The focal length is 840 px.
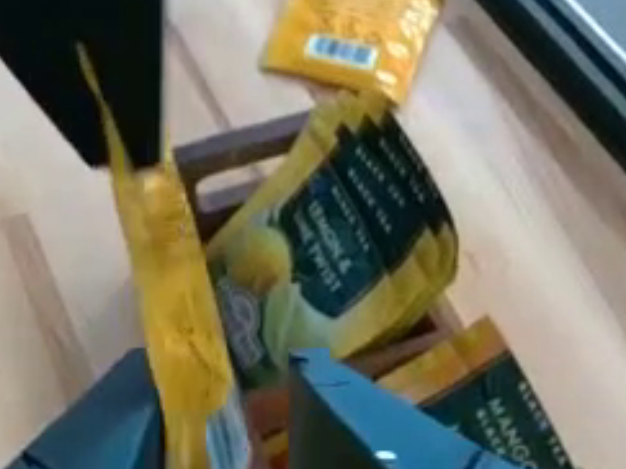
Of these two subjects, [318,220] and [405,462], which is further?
[318,220]

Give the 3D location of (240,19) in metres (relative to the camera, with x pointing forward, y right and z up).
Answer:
(0.393, -0.035, 0.100)

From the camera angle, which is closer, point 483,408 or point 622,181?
point 483,408

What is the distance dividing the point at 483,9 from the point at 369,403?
35.2cm

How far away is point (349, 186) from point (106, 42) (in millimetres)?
173

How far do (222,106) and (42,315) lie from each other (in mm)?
122

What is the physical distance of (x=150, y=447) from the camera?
7.7cm

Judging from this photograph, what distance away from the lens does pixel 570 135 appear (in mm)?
376

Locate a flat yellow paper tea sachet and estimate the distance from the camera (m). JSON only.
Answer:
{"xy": [181, 320], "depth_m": 0.107}

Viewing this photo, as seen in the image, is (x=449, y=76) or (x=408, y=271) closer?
(x=408, y=271)

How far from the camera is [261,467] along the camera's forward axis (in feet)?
0.87

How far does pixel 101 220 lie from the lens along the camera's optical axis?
32.7cm

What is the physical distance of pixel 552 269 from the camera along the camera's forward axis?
13.37 inches

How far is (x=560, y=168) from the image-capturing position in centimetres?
36.6

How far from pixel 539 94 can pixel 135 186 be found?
0.31 metres

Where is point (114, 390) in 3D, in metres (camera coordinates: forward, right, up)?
(0.087, -0.021, -0.017)

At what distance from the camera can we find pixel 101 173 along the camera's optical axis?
1.111 feet

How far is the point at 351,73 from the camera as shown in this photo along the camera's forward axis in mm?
376
